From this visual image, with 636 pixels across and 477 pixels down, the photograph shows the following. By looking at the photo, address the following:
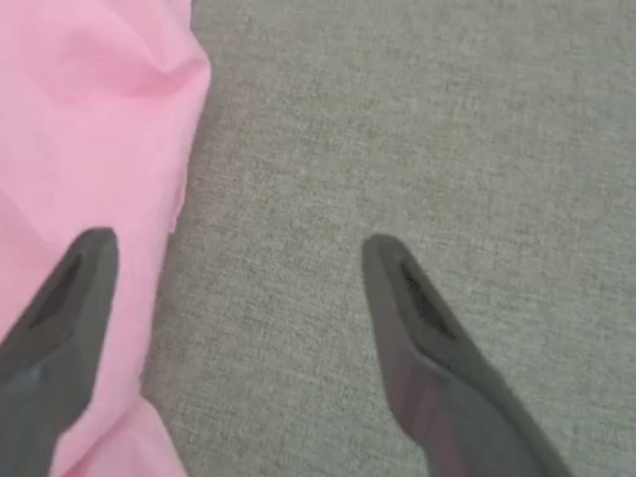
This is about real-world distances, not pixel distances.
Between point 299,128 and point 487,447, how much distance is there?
14.9 centimetres

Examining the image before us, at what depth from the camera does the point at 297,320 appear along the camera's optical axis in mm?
179

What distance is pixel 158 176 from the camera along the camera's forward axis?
167mm

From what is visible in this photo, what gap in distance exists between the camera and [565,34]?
233 millimetres

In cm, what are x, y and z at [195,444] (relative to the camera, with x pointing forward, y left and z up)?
(16.5, 3.2, -5.4)

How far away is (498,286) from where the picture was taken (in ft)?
0.608

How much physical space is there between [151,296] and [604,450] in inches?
4.63

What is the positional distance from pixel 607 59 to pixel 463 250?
3.72 inches

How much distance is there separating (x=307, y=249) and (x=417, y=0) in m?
0.115

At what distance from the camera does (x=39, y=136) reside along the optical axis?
6.11 inches

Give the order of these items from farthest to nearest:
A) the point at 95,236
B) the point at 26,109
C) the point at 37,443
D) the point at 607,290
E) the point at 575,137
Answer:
the point at 575,137
the point at 607,290
the point at 26,109
the point at 95,236
the point at 37,443

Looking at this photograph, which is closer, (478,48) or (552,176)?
(552,176)

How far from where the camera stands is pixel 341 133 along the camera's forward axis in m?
0.209

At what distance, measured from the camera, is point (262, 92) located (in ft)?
0.711

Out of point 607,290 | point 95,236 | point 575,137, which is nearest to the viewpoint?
point 95,236

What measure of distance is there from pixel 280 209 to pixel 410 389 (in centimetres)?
11.3

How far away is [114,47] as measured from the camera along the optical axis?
0.556 feet

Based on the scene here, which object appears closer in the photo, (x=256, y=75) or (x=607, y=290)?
(x=607, y=290)

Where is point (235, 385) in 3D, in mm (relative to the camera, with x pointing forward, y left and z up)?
(171, 23, -40)

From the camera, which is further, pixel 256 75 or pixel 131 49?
pixel 256 75

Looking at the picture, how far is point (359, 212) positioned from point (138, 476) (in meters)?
0.098

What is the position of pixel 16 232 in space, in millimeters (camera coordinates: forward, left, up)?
(149, 76, 1)

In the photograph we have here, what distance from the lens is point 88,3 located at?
167 millimetres
